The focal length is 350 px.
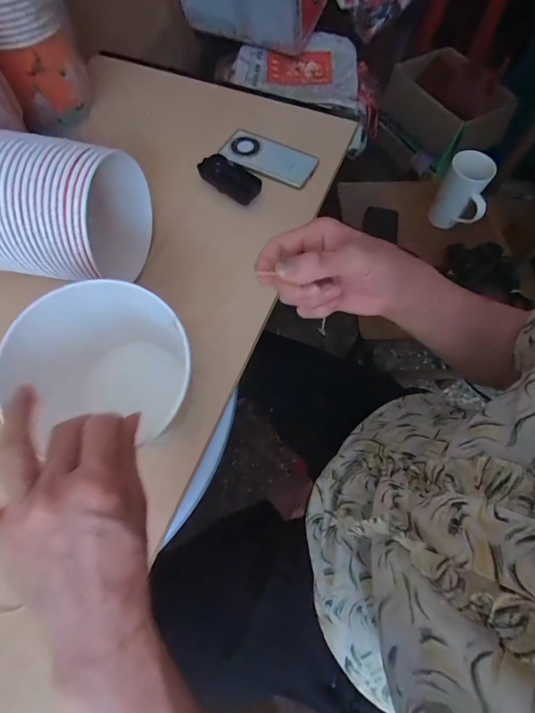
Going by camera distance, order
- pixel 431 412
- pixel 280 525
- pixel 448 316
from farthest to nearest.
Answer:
pixel 280 525, pixel 431 412, pixel 448 316

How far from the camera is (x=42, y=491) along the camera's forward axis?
7.80 inches

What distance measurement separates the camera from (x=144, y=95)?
715 millimetres

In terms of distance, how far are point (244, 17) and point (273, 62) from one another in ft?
0.402

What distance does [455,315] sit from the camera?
32.1cm

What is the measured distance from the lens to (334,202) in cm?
79.7

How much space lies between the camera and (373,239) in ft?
0.931

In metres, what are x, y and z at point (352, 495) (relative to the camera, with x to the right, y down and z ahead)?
(0.094, 0.151, 0.380)

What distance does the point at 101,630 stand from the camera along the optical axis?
194 millimetres

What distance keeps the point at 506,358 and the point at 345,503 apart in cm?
22.8

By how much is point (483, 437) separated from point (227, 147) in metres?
0.595

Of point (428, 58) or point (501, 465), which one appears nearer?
point (501, 465)

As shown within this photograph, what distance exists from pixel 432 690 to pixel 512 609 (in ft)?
0.221

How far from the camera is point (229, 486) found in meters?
1.004

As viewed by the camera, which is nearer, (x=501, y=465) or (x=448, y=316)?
(x=501, y=465)

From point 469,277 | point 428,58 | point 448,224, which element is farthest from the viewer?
point 428,58

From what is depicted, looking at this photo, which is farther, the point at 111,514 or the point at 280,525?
the point at 280,525

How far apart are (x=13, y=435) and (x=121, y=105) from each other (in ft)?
2.606

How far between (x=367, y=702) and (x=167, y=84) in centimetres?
103.1

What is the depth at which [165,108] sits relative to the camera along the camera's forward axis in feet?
2.417

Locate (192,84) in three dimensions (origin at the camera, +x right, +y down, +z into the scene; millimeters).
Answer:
(-152, -555, 692)

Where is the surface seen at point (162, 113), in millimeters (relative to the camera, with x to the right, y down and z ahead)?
(-227, -531, 745)

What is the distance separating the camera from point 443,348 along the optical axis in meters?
0.363
